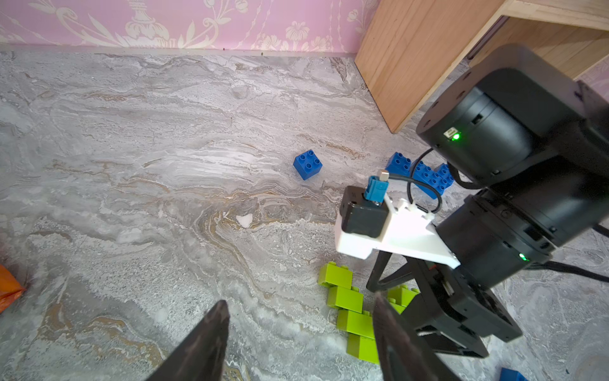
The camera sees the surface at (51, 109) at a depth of 11.4in.
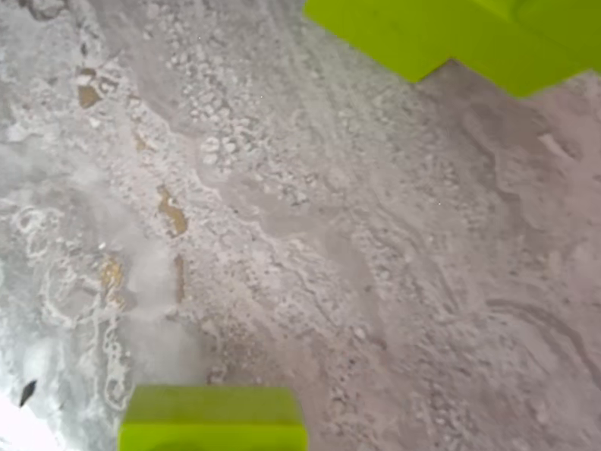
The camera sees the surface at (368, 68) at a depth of 5.1in.
